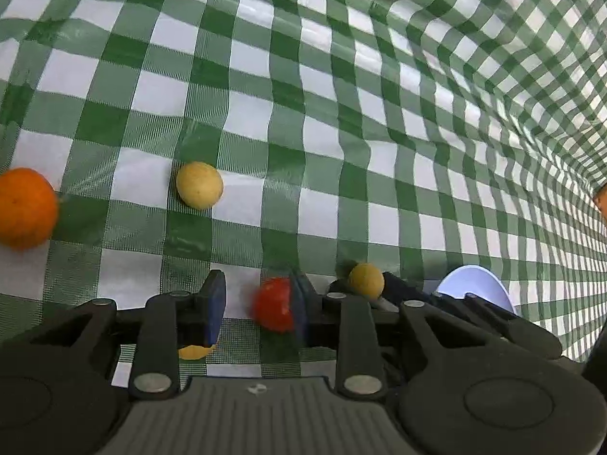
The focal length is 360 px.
Turn the image upside down: which of the small red fruit at (273, 303) or the yellow fruit at (199, 184) would now appear lower? Answer: the yellow fruit
In top-left-origin pixel coordinates, would checking whether the y of the small red fruit at (273, 303) exceeds the y of the yellow fruit at (199, 184) return true? Answer: yes
